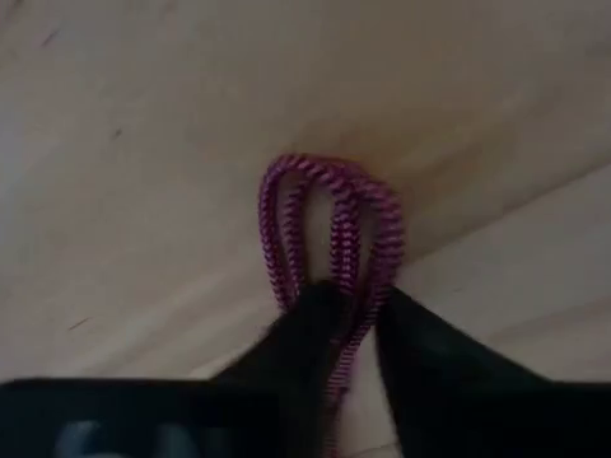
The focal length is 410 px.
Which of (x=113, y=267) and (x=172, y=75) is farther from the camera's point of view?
(x=113, y=267)

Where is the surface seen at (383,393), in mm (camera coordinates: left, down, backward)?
(-21, 45, -112)

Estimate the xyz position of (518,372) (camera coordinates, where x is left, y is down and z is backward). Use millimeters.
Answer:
(-33, 22, -61)

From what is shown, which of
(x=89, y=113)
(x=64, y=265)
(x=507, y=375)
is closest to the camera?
(x=507, y=375)

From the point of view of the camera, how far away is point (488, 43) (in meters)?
0.07

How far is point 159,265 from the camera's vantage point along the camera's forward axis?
9.9 centimetres

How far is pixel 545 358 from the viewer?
0.316 ft

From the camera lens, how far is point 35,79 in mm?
81

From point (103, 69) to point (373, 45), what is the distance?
0.05m

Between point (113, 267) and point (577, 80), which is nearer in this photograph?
point (577, 80)

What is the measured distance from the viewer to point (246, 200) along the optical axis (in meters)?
0.09

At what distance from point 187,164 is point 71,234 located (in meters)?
0.04

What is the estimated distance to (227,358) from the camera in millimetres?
112

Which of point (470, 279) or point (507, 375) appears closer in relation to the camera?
point (507, 375)

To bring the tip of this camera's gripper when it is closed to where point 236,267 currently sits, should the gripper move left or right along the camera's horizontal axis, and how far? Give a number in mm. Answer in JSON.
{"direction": "left", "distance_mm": 30}

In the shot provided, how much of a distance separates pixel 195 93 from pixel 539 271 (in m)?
0.08

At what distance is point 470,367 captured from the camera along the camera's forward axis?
0.06 m

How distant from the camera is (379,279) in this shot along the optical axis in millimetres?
86

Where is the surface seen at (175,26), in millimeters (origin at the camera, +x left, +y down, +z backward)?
(23, -35, -72)

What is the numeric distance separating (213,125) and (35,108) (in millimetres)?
37

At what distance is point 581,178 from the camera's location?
0.241ft

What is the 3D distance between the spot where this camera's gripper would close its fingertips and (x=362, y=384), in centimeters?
2.3

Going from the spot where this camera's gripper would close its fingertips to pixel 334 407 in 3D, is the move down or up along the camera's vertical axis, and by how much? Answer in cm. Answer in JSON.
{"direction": "down", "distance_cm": 3.1}

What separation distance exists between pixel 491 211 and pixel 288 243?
0.140ft

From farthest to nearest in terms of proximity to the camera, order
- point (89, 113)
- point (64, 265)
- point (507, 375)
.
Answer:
1. point (64, 265)
2. point (89, 113)
3. point (507, 375)

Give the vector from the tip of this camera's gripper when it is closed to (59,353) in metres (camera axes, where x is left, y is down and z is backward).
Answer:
(0.088, 0.017, -0.015)
